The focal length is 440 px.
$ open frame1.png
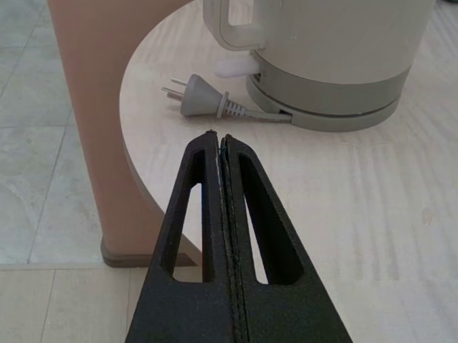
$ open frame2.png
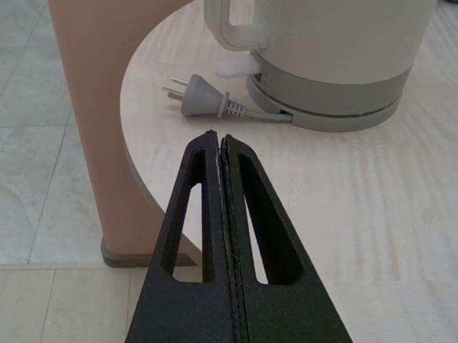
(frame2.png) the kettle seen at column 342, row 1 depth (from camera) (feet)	1.1
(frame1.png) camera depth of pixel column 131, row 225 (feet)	3.6
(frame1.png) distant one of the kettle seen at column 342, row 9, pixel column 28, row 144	pixel column 28, row 144
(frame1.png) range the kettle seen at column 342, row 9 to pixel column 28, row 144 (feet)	4.6
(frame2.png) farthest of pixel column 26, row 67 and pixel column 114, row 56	pixel column 26, row 67
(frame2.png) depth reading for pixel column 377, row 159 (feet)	1.2
